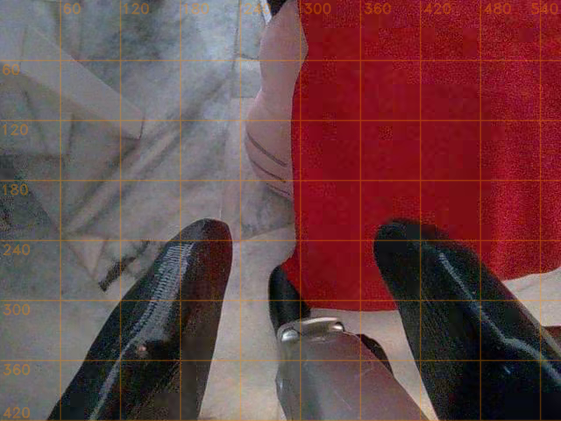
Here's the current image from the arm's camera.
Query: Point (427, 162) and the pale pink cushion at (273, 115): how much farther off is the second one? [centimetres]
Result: 14.0 centimeters
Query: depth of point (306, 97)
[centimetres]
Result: 26.0 centimeters
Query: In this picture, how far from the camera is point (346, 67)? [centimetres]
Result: 22.6 centimeters
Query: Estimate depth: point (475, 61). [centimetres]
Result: 20.2 centimeters
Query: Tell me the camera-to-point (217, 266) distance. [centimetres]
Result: 8.6 centimeters
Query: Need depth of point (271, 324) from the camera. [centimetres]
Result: 62.3 centimeters
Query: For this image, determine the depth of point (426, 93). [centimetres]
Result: 21.9 centimeters
